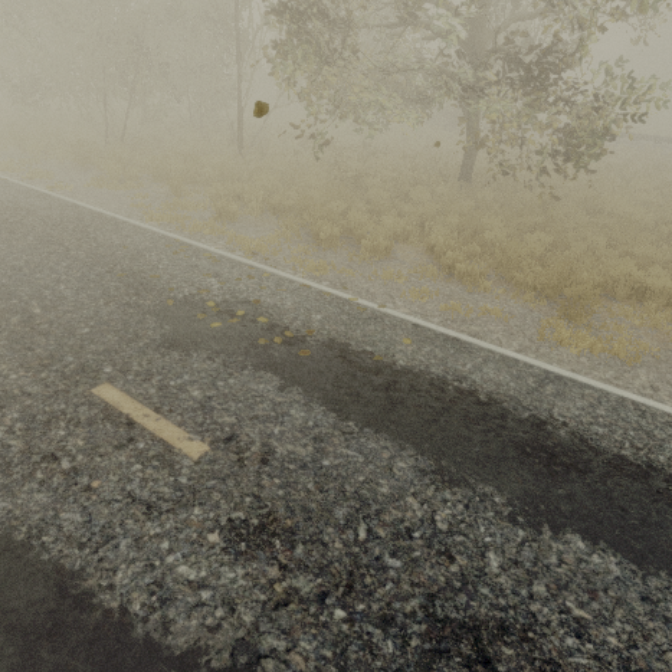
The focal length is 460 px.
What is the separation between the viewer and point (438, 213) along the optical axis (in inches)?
449

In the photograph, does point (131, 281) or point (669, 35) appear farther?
point (669, 35)

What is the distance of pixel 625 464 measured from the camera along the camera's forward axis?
13.4 feet

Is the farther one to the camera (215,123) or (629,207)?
(215,123)

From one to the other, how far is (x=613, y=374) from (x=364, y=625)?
4721mm

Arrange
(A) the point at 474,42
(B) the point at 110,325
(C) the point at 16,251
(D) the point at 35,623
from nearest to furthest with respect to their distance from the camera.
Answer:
(D) the point at 35,623, (B) the point at 110,325, (C) the point at 16,251, (A) the point at 474,42

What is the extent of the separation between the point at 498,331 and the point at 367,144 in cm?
1344

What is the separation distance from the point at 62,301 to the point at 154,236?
2.98m

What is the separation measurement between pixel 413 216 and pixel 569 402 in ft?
22.8

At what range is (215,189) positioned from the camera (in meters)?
11.7

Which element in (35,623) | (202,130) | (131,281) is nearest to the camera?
(35,623)

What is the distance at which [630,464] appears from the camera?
161 inches

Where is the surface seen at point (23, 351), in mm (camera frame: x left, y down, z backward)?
(3378, 180, -5068)

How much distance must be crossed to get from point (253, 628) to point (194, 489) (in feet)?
3.89

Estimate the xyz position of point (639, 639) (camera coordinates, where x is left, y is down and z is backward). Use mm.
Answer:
(-1869, 1870, -2722)

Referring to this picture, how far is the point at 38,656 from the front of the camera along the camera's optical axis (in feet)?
8.33

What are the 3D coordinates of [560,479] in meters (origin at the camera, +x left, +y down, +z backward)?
(-1.93, 1.24, -3.86)

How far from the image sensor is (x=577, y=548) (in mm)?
3262

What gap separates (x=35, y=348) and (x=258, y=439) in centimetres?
291

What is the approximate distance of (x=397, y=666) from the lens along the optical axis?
2541 mm

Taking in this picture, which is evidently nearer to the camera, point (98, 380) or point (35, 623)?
point (35, 623)

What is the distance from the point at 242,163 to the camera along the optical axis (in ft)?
47.3

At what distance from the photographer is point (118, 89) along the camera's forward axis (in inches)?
707
